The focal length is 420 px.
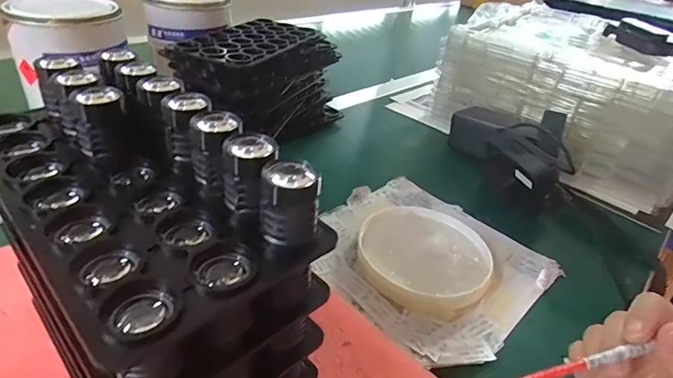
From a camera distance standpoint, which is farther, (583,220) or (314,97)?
(314,97)

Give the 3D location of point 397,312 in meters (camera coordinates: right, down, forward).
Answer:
(0.049, 0.100, 0.342)

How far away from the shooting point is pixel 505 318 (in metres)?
0.349

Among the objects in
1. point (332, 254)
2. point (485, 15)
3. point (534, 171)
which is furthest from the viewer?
point (485, 15)

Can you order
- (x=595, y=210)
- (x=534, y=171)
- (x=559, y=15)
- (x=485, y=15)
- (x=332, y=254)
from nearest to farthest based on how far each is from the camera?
(x=332, y=254)
(x=534, y=171)
(x=595, y=210)
(x=559, y=15)
(x=485, y=15)

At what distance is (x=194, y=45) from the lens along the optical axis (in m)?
0.457

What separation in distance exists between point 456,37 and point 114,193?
521mm

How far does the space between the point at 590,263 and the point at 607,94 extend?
0.220 meters

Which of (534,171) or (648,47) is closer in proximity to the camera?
(534,171)

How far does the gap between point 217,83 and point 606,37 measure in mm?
614

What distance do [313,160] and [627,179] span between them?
0.419 metres

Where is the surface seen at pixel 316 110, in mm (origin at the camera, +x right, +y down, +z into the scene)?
(-28, -113, 609)

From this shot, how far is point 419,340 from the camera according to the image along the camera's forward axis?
32.3 centimetres

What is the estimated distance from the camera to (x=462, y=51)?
587mm

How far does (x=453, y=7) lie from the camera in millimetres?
2286

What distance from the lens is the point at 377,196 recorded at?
1.570 feet

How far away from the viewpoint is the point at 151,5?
51.0 centimetres

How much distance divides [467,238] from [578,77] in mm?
274

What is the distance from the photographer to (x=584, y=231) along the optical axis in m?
0.455

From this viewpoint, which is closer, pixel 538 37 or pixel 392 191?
pixel 392 191

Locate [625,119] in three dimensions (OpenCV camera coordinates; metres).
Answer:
(0.340, -0.082, 0.498)

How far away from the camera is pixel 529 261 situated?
1.361 ft

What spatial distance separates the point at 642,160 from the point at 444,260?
0.307m
